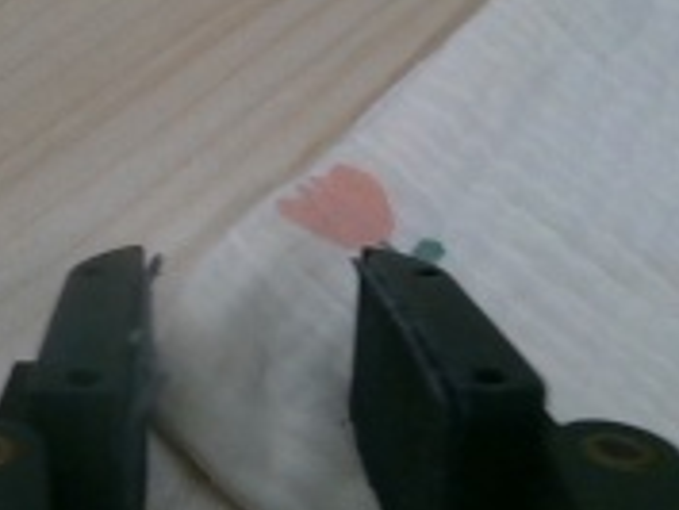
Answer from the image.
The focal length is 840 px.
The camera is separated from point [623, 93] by 16.2 cm.
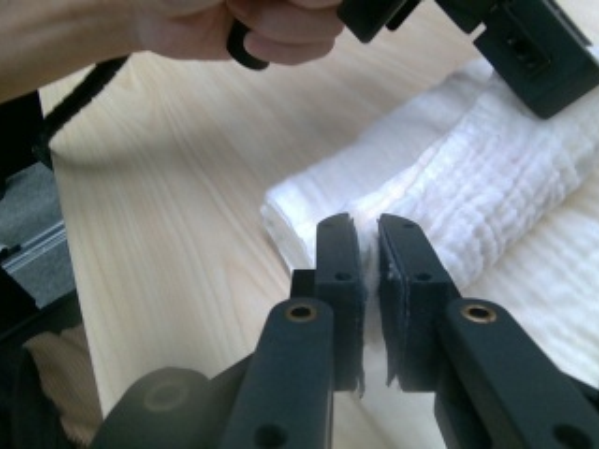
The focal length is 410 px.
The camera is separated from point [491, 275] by 15.2 cm.
